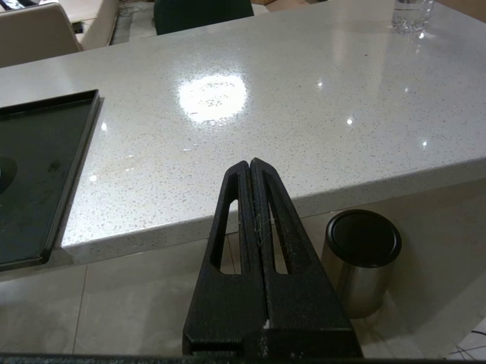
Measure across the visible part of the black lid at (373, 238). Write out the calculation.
Real size ≈ 20.7 cm
Endpoints: (326, 238), (400, 238)
Size in the image = 400 − 326 = 74 px
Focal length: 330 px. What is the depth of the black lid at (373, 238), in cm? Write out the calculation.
Depth = focal length × real size ÷ size in the image = 330 × 20.7 ÷ 74 = 92.3 cm
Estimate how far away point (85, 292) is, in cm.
132.9
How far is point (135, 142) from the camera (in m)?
0.482
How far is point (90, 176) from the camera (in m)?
0.441
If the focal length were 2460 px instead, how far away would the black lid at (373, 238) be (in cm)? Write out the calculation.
Depth = focal length × real size ÷ size in the image = 2460 × 20.7 ÷ 74 = 688.1 cm
